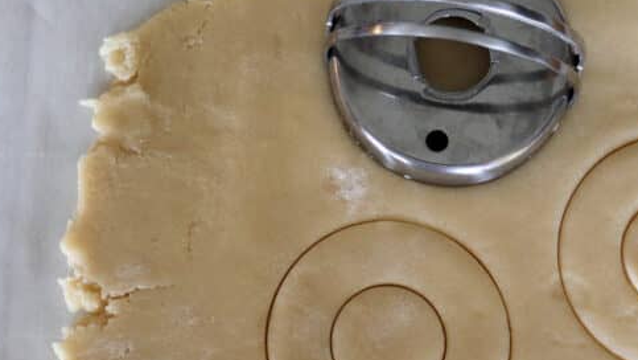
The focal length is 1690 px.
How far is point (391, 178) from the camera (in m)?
0.48
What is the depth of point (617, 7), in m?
0.48
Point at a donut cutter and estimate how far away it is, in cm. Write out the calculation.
Pixel: (460, 17)
Opposite edges: (328, 41), (576, 85)
Span in the image = sqrt((576 - 328)^2 + (85 - 41)^2) = 252 px
True span ≈ 7.1 cm
Distance from the camera = focal length * true span / span in the image = 1690 * 7.1 / 252 = 47.6 cm
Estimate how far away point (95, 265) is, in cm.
48.4
